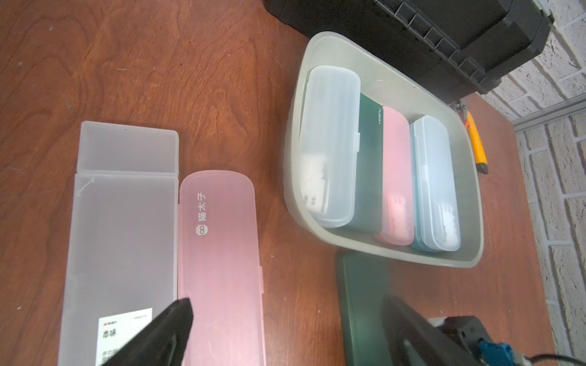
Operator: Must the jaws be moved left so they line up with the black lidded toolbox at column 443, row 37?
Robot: Nope
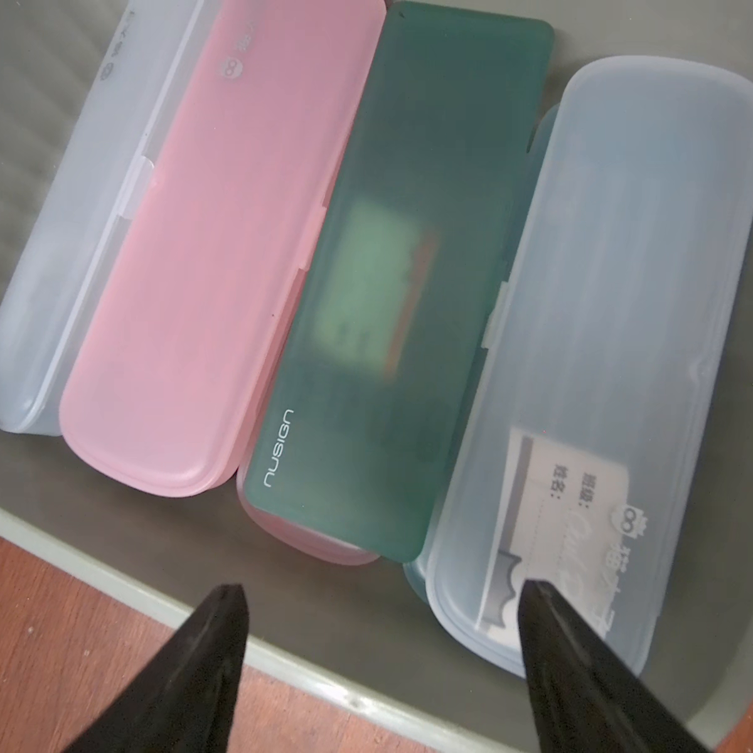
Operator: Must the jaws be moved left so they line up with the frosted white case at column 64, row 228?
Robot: Yep
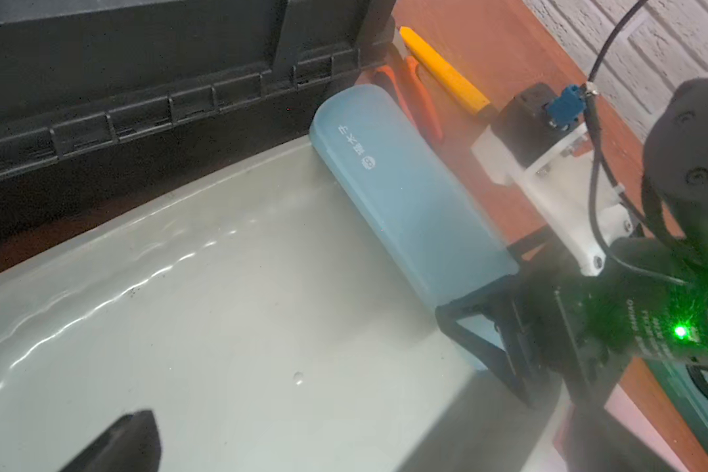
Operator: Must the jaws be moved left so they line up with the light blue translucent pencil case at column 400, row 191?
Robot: Nope
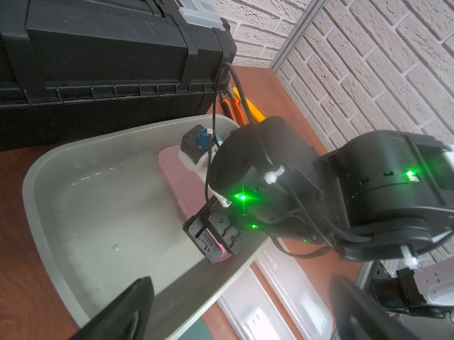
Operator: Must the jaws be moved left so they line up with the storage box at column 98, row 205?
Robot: Yep
